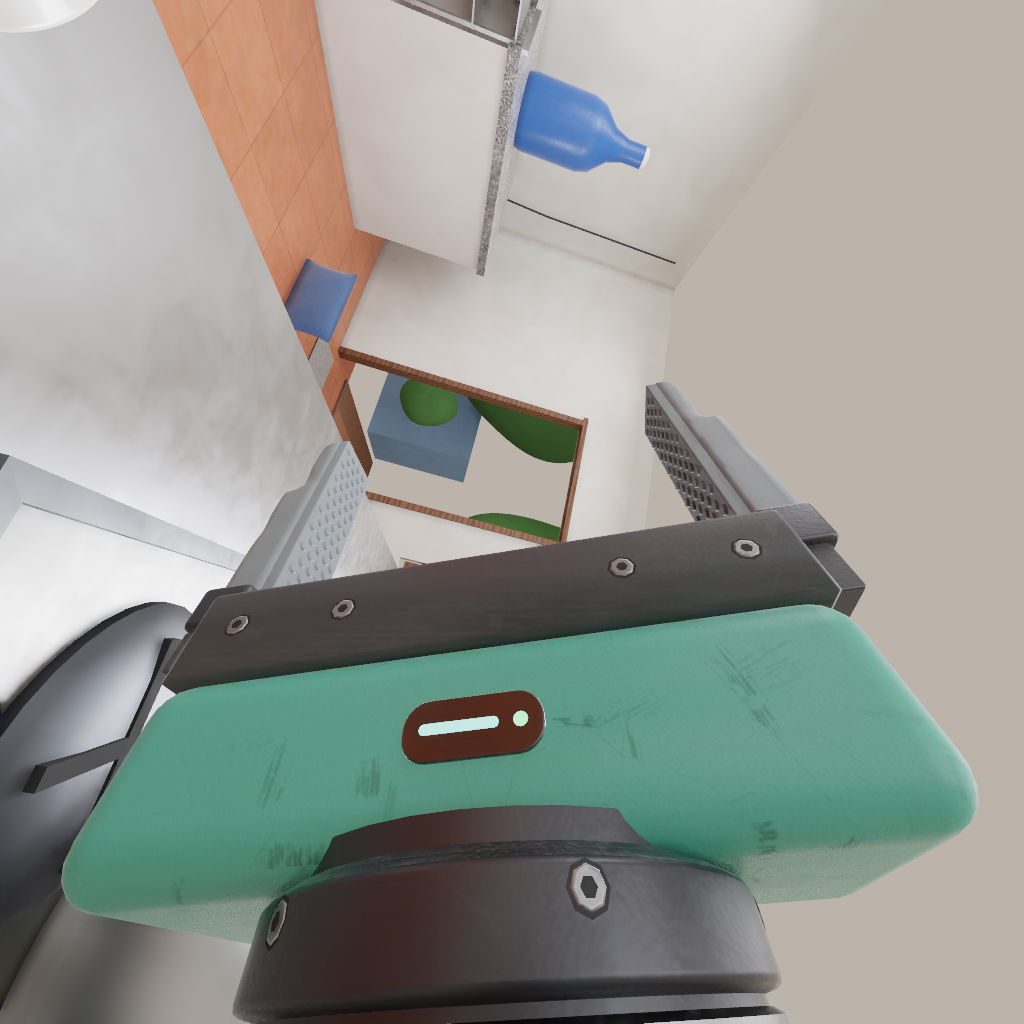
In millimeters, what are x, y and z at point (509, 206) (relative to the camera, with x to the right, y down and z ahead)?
(-22, -2722, 3766)

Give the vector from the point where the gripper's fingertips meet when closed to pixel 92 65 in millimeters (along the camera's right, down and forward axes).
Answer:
(-244, -237, 89)

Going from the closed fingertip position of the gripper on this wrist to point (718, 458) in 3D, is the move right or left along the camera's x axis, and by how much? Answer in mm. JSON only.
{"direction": "right", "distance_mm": 59}

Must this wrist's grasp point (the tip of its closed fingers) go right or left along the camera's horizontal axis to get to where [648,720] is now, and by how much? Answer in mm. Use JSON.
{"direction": "right", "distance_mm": 22}

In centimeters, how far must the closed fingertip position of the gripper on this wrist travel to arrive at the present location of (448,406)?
427.8

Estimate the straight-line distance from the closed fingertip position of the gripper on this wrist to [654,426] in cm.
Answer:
5.7

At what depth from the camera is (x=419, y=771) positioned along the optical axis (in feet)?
0.173

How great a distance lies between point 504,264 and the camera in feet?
12.744

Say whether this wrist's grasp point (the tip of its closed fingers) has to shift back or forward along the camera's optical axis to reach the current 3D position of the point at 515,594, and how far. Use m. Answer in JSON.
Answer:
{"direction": "back", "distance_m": 0.090}

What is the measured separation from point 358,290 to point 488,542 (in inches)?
90.05

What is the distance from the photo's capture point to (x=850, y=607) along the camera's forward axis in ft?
0.262

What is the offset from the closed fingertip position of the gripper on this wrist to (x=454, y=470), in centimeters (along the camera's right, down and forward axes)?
(-72.4, -49.7, 520.0)

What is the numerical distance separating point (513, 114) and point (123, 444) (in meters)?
2.859

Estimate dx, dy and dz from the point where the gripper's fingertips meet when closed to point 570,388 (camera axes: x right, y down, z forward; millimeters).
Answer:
(512, -1041, 3500)

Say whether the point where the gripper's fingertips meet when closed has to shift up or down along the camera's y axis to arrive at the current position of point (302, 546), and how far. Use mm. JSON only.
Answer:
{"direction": "down", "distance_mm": 39}

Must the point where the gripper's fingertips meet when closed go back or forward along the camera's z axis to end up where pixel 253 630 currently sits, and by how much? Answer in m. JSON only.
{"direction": "back", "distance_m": 0.085}

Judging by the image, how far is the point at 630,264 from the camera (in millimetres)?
4042

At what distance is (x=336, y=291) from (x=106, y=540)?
256.5 cm

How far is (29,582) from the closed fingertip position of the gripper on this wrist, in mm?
321

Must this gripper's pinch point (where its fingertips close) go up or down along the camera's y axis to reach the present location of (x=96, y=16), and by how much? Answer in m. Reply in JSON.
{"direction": "up", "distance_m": 0.260}
